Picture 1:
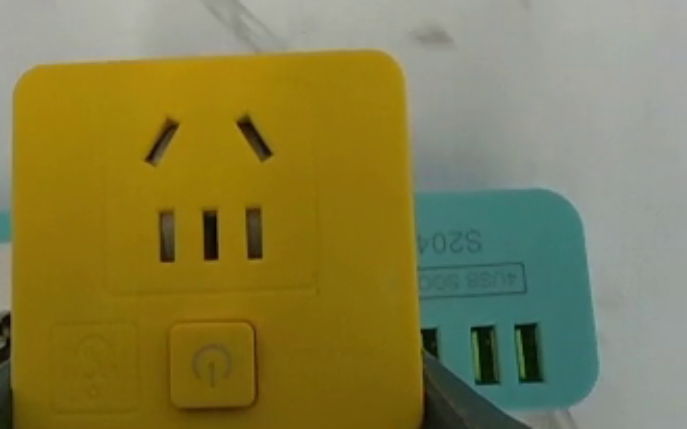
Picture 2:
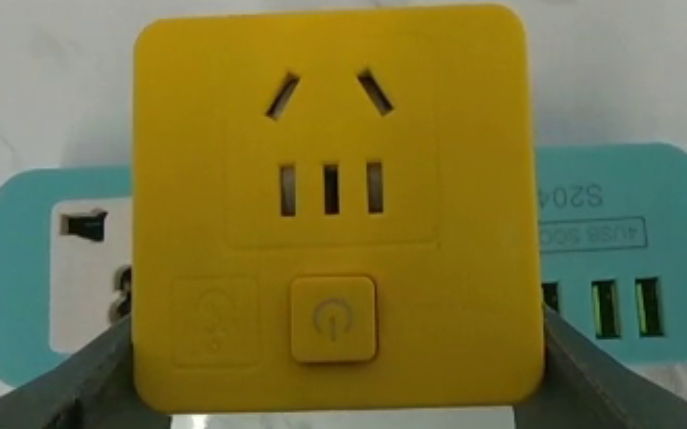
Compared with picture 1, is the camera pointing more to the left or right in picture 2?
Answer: Left
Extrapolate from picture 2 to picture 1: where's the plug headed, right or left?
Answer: Left
